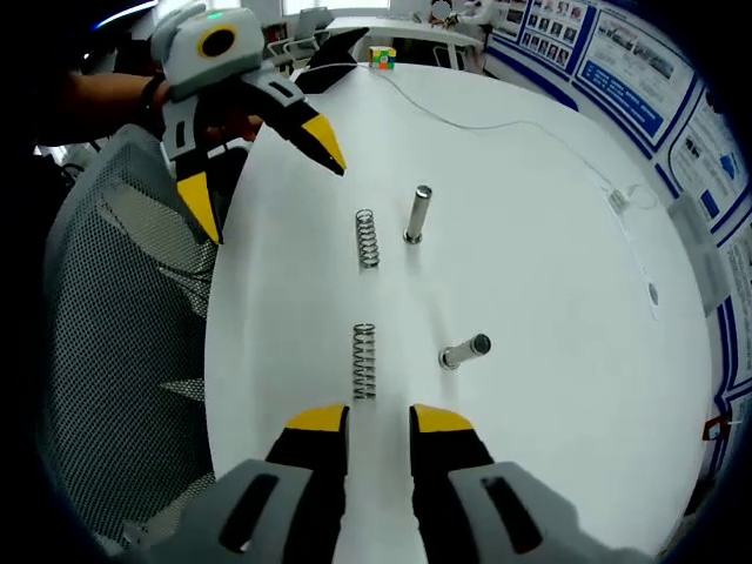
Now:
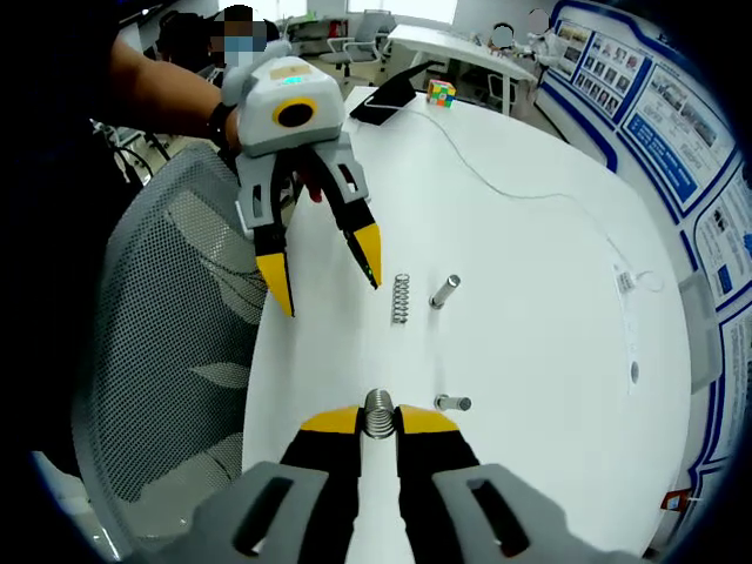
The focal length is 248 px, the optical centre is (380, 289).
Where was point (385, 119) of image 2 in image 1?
[328, 87]
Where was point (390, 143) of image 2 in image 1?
[335, 104]
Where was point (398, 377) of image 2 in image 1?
[384, 332]
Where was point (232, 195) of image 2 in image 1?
[167, 173]
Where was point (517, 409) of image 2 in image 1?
[543, 348]
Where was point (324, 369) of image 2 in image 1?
[288, 341]
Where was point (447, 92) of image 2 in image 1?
[387, 54]
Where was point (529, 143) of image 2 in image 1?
[482, 88]
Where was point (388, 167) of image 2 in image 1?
[334, 123]
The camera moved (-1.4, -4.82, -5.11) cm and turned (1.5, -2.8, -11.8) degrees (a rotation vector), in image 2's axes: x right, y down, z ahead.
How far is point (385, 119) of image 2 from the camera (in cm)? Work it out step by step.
In image 1: (328, 87)
Lens distortion: too large to triangulate
Depth by eye ≈ 41.8 cm
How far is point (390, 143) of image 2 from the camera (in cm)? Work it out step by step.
In image 1: (335, 104)
Lens distortion: too large to triangulate
Depth by eye ≈ 38.0 cm
